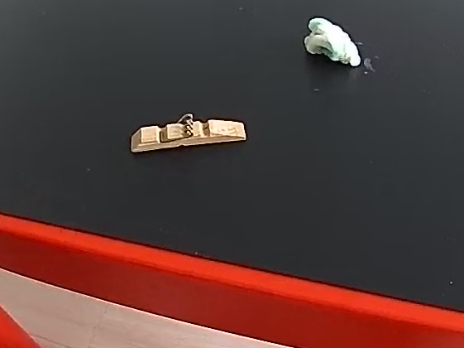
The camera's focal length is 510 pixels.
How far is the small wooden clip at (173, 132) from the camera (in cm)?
26.2
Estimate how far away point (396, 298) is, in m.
0.193
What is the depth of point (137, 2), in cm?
36.3
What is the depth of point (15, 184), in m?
0.264
